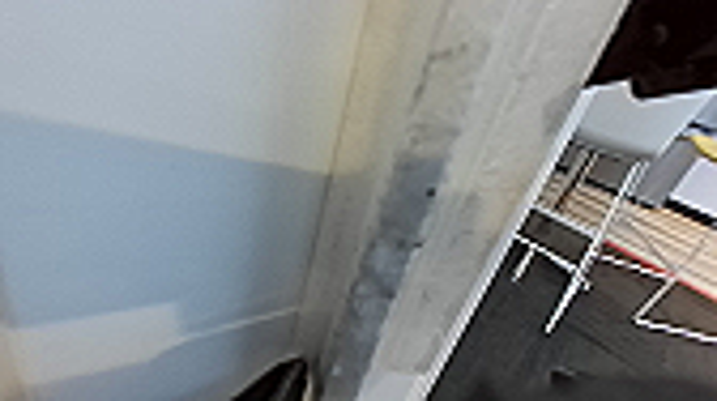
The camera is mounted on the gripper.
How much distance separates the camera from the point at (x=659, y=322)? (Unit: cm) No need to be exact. 176 cm.
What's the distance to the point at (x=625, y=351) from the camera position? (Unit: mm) 1556 mm.
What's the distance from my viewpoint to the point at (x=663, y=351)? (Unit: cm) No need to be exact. 160 cm.
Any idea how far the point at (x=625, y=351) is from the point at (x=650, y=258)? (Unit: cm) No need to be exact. 91 cm.
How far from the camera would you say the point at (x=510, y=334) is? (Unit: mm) 1519 mm.
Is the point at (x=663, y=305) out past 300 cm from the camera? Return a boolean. False
